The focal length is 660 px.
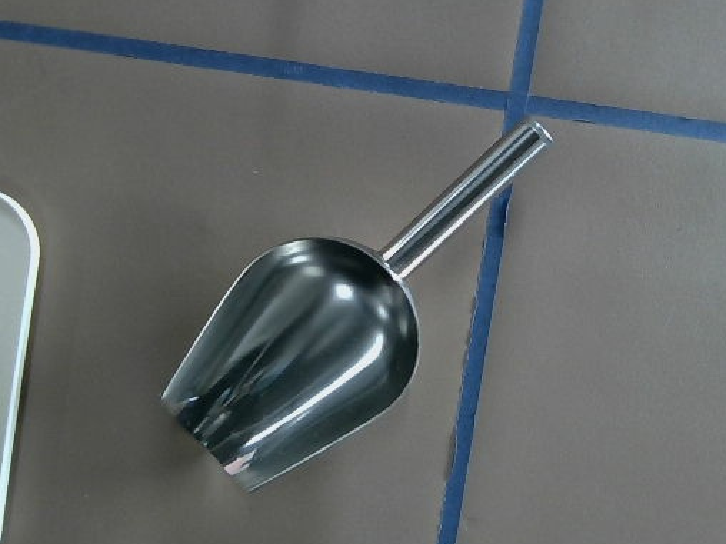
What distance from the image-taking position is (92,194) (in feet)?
1.20

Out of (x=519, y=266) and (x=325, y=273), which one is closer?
(x=325, y=273)

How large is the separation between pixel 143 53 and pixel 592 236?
263mm

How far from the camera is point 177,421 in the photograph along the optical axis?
1.214ft

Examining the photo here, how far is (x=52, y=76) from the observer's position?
364mm

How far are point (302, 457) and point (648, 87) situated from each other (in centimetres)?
26.8

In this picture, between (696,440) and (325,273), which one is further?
(696,440)

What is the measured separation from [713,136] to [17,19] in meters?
0.38

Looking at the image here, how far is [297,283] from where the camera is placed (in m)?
0.33

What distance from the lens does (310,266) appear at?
12.77 inches

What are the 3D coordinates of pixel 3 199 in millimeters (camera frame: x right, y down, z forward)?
(-194, -39, 361)

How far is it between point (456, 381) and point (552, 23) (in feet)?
0.66

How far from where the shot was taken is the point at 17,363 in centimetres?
36.6

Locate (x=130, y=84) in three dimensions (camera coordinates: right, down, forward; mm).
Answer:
(-126, -102, 363)

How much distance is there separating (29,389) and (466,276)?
0.25 meters

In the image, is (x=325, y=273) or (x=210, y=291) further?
(x=210, y=291)

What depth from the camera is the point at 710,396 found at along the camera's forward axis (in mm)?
355

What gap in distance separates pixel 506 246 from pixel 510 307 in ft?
0.11

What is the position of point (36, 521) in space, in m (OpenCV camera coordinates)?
(-0.185, 0.141, 0.379)

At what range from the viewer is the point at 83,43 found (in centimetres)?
36.3

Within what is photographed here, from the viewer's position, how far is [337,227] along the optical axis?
0.36 m
